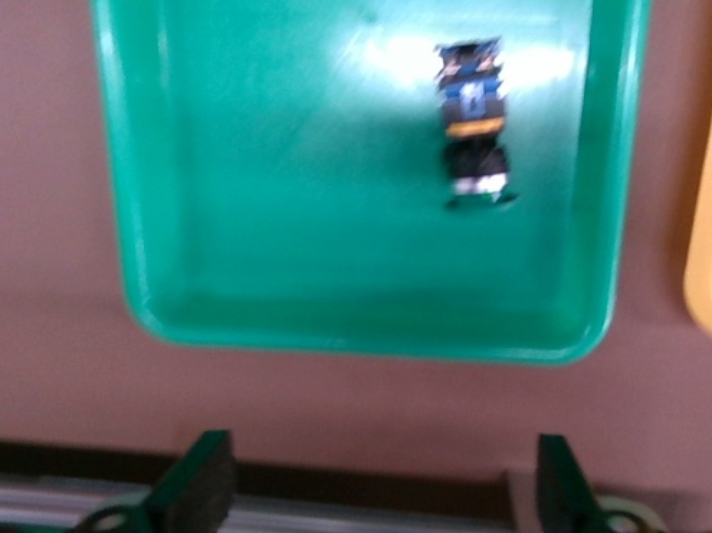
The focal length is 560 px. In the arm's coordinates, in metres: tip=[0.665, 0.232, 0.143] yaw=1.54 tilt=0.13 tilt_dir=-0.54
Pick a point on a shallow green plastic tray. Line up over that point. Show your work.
Shallow green plastic tray: pixel (271, 30)
Where the gripper would land: (421, 297)
Gap right in the picture: about -0.071 m
Gap up in the picture: about 0.140 m
Picture right, in the arm's axes = (cos(yaw), sin(yaw)) = (cos(1.54), sin(1.54)) = (0.031, 1.000)
Picture up, in the arm's axes = (-sin(yaw), cos(yaw)) = (-1.000, 0.031)
Move = gap right * picture right + gap up * picture up = -0.071 * (0.031, 1.000) + 0.140 * (-1.000, 0.031) = (-0.142, -0.067) m
Target = tip + move = (0.665, 0.232) + (-0.142, -0.067) = (0.523, 0.165) m
Distance to move = sqrt((-0.142)^2 + (-0.067)^2) = 0.157 m
Lined up already (within 0.02 m)? 0.157 >= 0.02, so no
